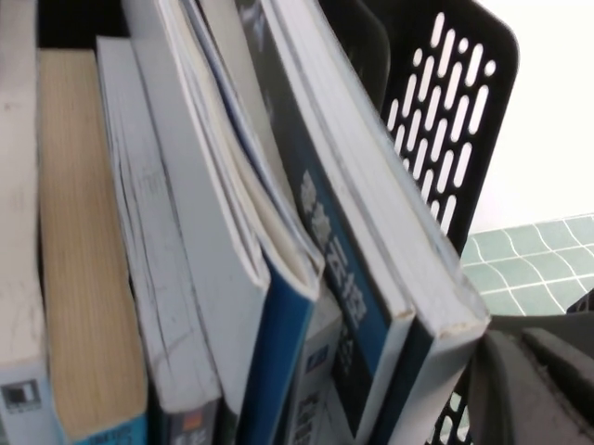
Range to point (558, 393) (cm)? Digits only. 9
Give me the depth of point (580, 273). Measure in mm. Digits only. 673
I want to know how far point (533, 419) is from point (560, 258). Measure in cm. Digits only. 67
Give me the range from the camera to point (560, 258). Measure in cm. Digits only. 69
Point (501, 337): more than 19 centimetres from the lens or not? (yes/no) no
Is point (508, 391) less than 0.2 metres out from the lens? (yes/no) yes
